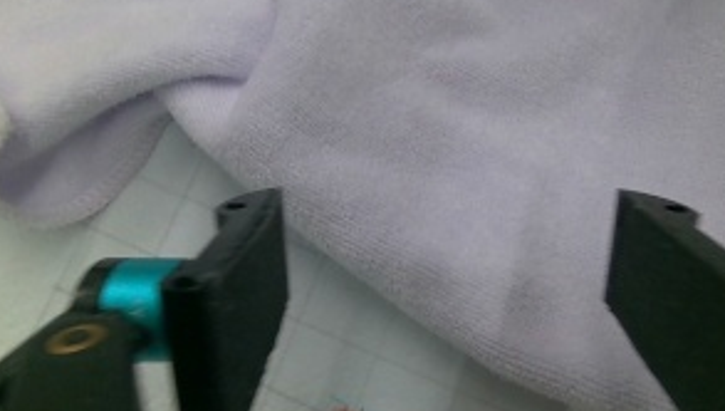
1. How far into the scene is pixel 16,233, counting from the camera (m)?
Maybe 0.169 metres.
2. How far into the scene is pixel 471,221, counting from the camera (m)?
Maybe 0.140 metres.
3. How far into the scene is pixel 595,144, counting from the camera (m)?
Maybe 0.150 metres.
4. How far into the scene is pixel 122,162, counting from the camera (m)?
Maybe 0.169 metres.
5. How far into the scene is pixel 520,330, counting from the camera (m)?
Maybe 0.132 metres.
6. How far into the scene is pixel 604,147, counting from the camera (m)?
Maybe 0.149 metres.
